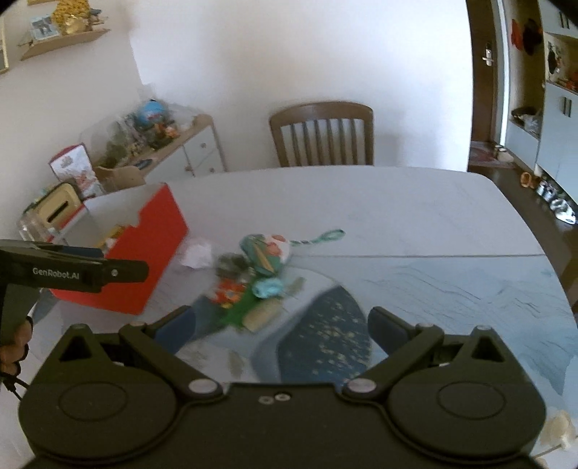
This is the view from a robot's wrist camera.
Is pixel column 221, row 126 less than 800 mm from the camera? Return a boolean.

false

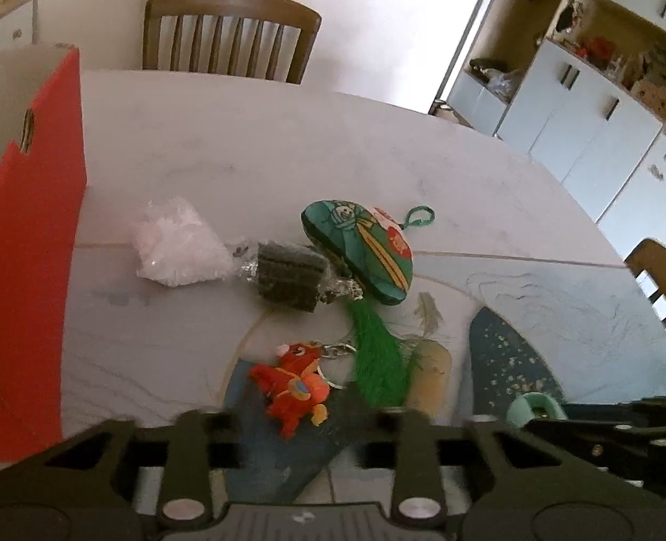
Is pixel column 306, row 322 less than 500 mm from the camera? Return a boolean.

true

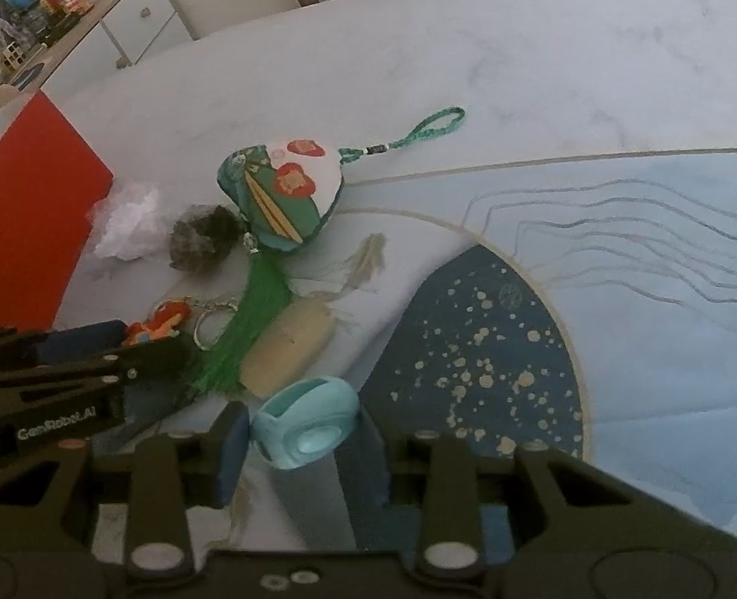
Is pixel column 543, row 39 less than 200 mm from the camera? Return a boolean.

false

